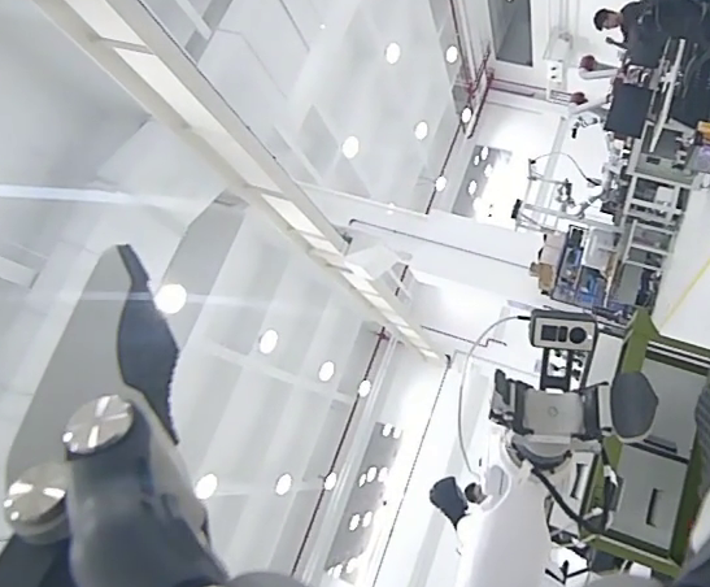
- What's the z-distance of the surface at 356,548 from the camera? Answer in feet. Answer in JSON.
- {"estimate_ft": 23.3}
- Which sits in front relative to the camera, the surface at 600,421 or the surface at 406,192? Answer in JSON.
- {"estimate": "surface at 600,421"}
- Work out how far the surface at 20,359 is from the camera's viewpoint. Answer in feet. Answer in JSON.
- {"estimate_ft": 15.1}
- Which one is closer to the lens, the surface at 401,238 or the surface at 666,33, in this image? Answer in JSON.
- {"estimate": "surface at 666,33"}
